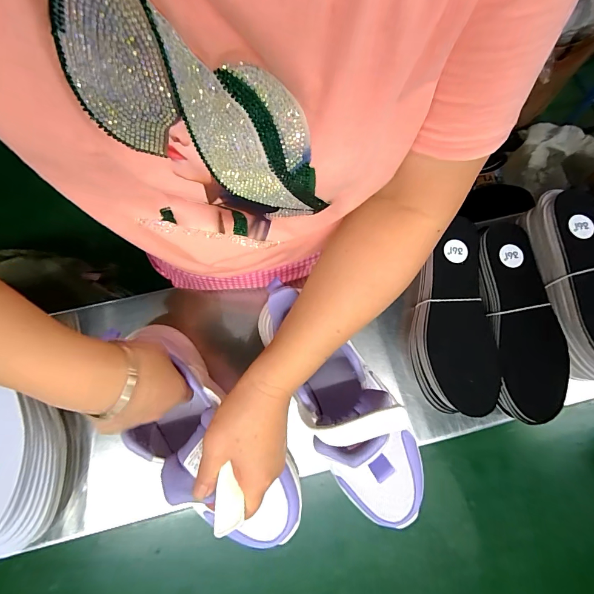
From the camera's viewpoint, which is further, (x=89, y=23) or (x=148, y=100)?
(x=148, y=100)

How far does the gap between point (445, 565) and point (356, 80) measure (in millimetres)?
486

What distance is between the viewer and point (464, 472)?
0.427 metres

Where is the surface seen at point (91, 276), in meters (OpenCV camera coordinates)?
(-0.562, -0.068, 0.988)

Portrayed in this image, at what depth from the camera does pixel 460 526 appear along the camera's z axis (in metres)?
0.418

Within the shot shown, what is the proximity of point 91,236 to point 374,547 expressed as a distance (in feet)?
4.684

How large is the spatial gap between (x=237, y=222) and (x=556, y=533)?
0.496m

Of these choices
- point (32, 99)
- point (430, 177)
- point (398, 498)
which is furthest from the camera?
point (398, 498)

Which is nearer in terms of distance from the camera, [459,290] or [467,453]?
[459,290]

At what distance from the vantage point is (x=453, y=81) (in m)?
0.167

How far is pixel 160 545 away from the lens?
0.422m

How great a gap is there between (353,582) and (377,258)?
1.210 ft

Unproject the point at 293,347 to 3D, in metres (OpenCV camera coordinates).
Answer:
(-0.002, 0.035, 0.272)

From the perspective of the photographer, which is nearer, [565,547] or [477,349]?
[477,349]

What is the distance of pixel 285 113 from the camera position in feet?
0.514

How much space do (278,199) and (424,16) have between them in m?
0.111

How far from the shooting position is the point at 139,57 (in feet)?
0.472

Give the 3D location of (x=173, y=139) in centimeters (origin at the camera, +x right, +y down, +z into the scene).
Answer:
(-6.4, -8.3, 17.7)

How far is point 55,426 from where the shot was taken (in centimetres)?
39.1

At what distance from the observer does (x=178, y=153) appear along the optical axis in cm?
18.3

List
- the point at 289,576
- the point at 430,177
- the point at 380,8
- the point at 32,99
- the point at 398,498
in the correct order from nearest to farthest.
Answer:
the point at 380,8, the point at 32,99, the point at 430,177, the point at 398,498, the point at 289,576

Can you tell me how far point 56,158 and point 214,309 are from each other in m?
0.499

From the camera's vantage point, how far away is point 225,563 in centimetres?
41.7
